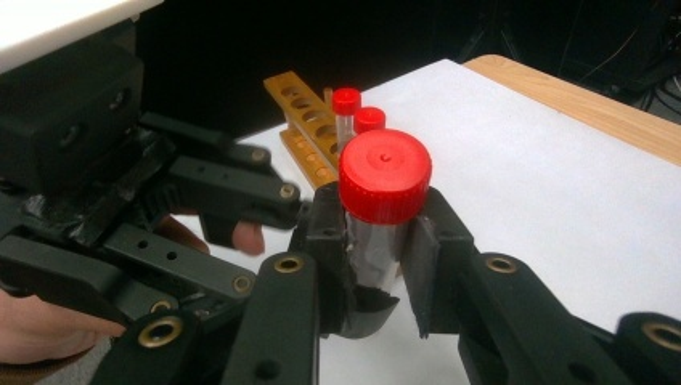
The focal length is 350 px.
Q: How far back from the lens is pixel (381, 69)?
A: 131.3 centimeters.
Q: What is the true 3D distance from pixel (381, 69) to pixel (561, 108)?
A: 94.6 centimeters.
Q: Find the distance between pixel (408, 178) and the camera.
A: 6.5 centimeters.
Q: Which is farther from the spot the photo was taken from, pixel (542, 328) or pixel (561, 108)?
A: Pixel (561, 108).
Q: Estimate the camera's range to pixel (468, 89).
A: 47.1 centimeters.
